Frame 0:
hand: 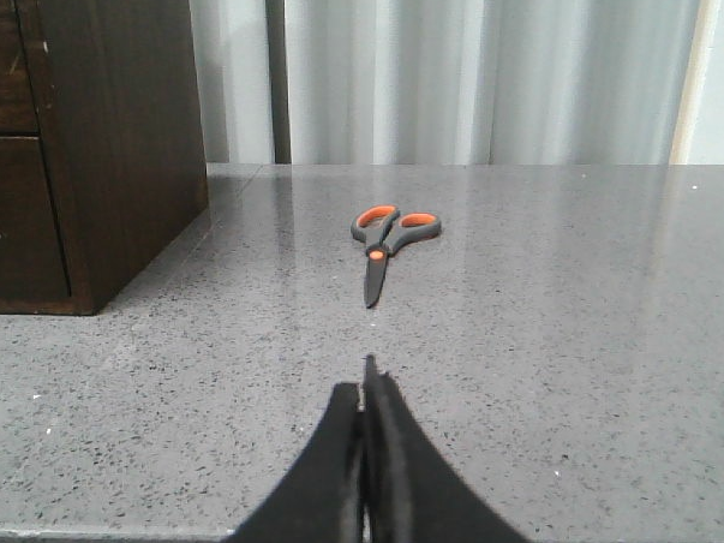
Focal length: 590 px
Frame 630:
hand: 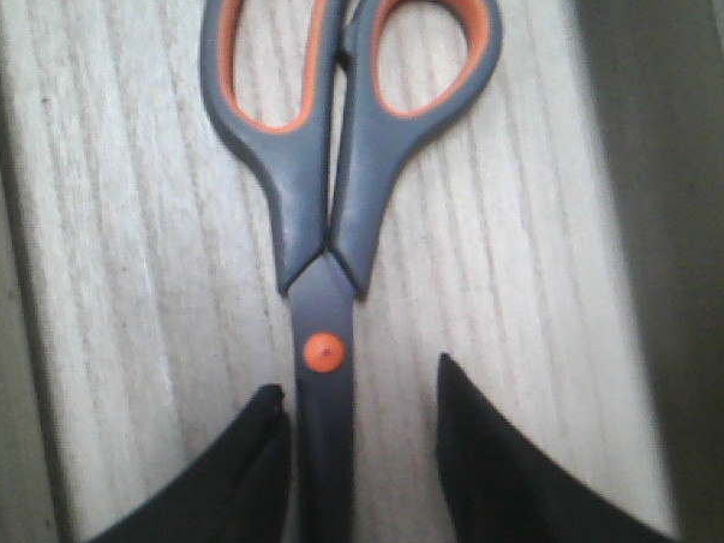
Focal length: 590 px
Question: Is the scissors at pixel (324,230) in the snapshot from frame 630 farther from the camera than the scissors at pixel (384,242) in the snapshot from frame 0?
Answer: Nope.

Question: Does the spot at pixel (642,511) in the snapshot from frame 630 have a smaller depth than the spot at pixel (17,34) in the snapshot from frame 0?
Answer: Yep.

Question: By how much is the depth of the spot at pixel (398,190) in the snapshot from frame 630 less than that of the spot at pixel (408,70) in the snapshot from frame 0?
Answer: 57.8 centimetres.

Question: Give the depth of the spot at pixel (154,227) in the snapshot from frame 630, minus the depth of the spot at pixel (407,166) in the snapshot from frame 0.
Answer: -63.7 centimetres.

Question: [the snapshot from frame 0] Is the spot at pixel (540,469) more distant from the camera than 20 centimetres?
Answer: Yep.

